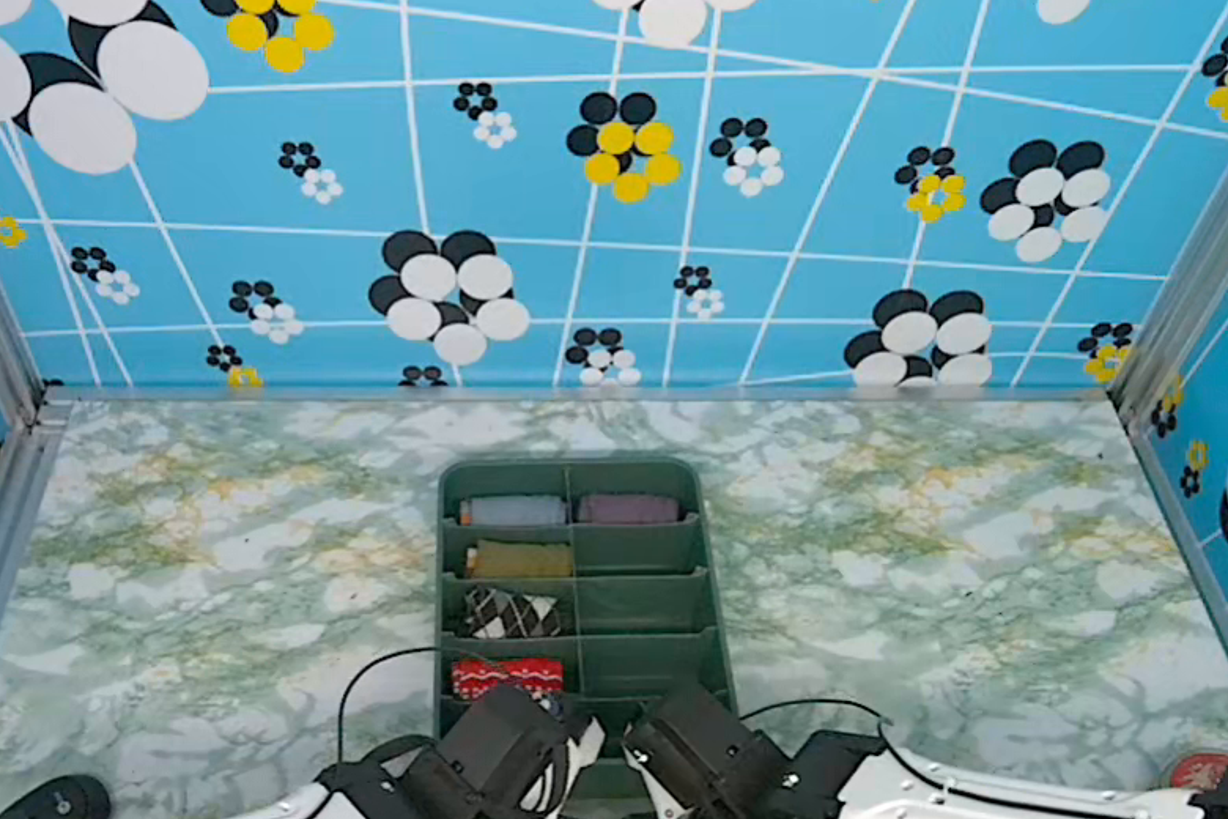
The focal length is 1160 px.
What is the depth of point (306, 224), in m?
1.092
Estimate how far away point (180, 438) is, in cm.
119.4
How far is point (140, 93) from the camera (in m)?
1.003
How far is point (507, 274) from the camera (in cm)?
116.6
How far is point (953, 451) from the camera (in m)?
1.179
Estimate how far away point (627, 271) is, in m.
1.157
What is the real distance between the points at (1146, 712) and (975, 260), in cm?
44.7
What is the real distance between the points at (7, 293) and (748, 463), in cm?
76.8
